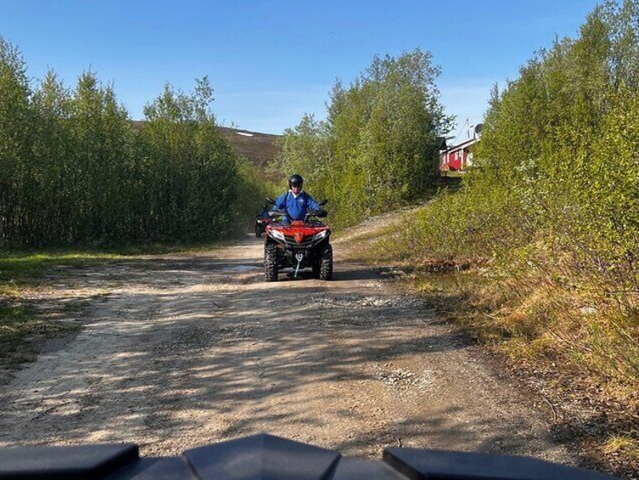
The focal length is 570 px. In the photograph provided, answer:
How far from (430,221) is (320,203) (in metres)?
2.97

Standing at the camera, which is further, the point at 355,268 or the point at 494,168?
the point at 494,168

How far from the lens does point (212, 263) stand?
15.8 m

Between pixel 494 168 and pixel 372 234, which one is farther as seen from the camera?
pixel 372 234

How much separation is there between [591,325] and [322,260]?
19.5 feet

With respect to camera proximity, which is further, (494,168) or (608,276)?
(494,168)

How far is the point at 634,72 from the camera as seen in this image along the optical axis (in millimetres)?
29443

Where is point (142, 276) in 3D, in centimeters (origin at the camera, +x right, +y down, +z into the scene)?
(-388, 80, 1261)

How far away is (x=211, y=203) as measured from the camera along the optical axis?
26448 millimetres

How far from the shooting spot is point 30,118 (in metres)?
19.4

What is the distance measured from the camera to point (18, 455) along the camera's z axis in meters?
1.54

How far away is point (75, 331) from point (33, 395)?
2.37 meters

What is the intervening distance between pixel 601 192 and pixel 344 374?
2.79 metres

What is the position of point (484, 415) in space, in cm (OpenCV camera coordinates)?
(122, 129, 421)

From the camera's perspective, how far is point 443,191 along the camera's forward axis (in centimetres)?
1471

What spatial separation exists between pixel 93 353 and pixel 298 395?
2641 millimetres

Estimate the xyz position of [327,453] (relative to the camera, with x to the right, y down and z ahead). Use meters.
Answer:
(0.02, 0.57, 1.54)

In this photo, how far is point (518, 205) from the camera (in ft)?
32.4

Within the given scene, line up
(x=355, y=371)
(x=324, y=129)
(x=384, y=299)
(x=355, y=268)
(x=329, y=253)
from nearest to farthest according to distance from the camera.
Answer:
(x=355, y=371), (x=384, y=299), (x=329, y=253), (x=355, y=268), (x=324, y=129)

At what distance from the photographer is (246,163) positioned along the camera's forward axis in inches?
2019

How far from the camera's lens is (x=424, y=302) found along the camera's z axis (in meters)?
8.64

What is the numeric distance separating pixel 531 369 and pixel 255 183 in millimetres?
47876

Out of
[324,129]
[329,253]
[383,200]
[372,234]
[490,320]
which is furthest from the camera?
[324,129]
